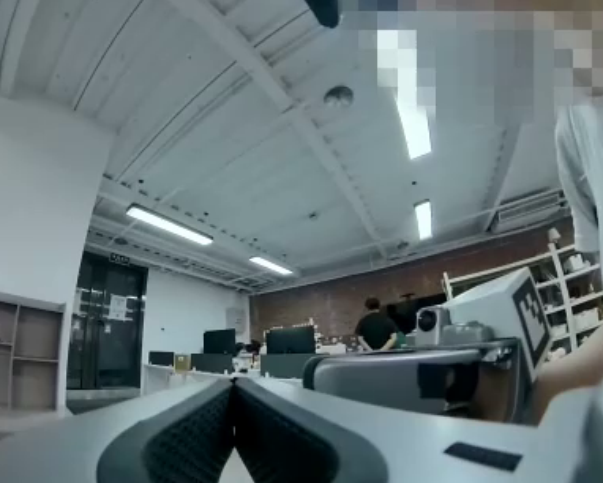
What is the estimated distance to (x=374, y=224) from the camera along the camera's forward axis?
13.208 ft

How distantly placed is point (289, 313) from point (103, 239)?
160.20 inches

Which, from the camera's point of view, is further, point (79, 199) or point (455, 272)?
point (455, 272)

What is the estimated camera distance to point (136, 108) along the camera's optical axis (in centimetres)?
156.2

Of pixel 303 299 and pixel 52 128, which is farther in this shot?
pixel 303 299

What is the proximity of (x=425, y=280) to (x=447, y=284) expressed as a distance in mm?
663

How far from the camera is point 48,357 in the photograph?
2.385 ft

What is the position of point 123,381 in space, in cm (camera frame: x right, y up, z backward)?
(-296.4, -243.0, -289.9)

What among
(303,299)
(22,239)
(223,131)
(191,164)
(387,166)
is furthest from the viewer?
(303,299)

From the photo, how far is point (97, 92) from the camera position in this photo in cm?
129.8

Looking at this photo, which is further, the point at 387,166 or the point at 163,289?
the point at 163,289

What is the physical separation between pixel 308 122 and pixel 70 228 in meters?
1.963

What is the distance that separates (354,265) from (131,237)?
172.60 inches

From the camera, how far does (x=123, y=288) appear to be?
349.0 cm

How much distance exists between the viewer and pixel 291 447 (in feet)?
0.215

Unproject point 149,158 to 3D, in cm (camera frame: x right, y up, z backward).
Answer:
(-150.6, 91.1, -207.3)

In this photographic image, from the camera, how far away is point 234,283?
505.4 centimetres

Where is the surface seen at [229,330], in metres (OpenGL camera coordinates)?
(-0.923, -1.193, -2.914)

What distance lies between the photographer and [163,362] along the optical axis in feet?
10.389

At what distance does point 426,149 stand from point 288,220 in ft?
6.965

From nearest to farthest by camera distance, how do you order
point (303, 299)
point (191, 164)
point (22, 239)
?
point (22, 239), point (191, 164), point (303, 299)

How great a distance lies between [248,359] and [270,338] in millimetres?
412

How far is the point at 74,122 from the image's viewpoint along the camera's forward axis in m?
1.271
